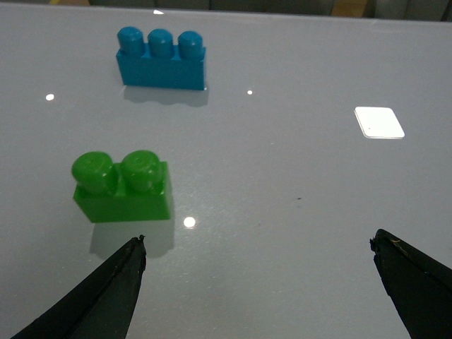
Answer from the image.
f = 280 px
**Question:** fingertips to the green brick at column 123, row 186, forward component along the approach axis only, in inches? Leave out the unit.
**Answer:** 3.5

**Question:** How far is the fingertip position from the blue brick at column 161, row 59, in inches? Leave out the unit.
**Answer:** 10.4

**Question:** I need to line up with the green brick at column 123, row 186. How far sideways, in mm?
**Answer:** left 81

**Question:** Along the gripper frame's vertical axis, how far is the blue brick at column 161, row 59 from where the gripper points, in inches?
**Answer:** up 0.9

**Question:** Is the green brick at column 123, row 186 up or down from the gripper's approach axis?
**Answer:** down

